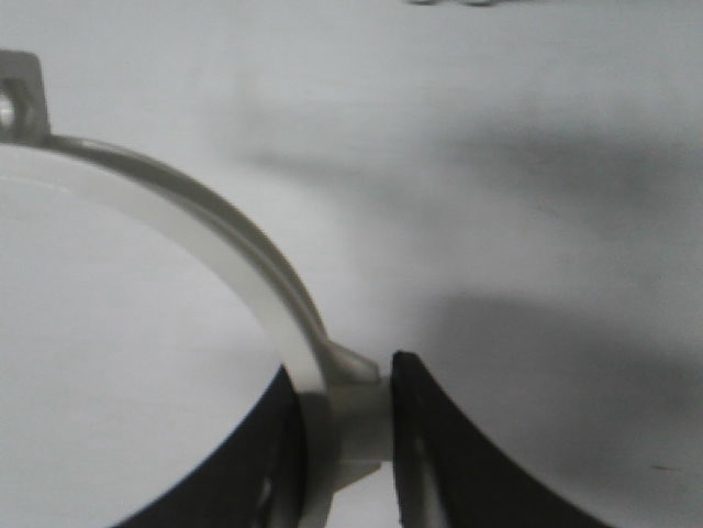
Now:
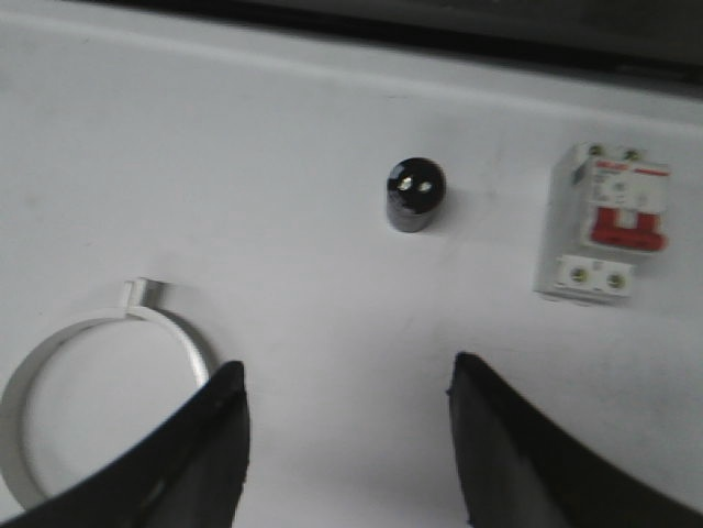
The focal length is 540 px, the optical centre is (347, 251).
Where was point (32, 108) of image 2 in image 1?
out of view
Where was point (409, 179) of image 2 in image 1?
out of view
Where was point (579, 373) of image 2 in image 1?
[486, 130]
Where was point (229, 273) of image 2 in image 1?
out of view
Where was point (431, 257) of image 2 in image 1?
out of view
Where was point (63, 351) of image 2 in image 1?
out of view
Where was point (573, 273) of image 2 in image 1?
out of view
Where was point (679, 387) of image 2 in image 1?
[658, 133]
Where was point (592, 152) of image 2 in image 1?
out of view
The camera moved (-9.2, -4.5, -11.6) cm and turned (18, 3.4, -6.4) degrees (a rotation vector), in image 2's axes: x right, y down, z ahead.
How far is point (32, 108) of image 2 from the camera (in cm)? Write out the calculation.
Same point in image 1: out of view, so can't triangulate
Depth: about 34.1 cm
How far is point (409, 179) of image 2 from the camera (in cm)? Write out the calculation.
Same point in image 1: out of view, so can't triangulate
Depth: about 27.4 cm
